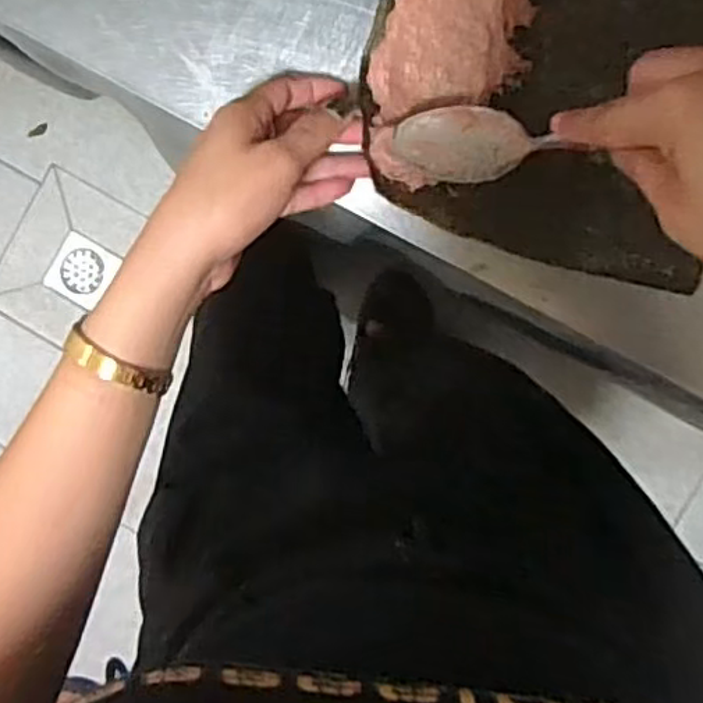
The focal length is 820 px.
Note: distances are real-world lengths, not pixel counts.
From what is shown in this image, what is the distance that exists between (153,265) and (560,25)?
0.251 m

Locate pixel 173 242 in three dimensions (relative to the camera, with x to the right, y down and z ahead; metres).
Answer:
(-0.077, -0.047, 0.346)

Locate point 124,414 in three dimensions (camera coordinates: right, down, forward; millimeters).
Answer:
(-96, 25, 348)

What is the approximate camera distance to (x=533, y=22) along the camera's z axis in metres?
0.433

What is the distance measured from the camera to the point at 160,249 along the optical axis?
13.64 inches

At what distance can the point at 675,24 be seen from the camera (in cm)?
43.3

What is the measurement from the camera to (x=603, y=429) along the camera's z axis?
1.313 meters

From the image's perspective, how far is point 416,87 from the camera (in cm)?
42.8

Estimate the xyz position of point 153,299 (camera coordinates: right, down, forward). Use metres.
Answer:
(-0.085, -0.023, 0.346)

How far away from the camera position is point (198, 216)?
13.56 inches

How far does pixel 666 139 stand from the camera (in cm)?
28.1

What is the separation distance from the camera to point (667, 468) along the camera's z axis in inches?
53.02

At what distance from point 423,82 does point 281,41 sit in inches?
3.18

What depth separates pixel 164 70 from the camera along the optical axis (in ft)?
1.413

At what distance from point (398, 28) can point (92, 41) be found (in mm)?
172
